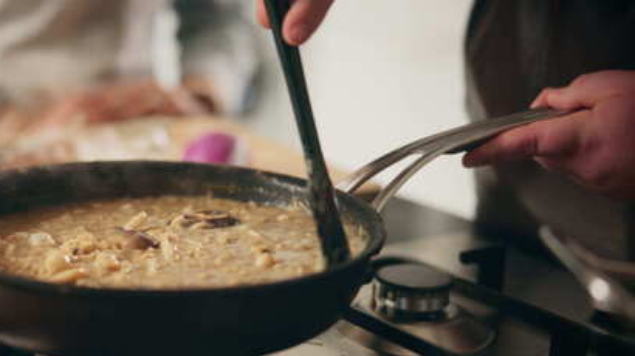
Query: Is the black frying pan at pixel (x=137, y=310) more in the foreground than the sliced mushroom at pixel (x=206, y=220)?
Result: Yes
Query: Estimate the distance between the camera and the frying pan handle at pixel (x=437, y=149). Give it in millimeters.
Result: Approx. 950 millimetres
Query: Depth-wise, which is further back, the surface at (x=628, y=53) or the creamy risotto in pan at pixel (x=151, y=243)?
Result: The surface at (x=628, y=53)
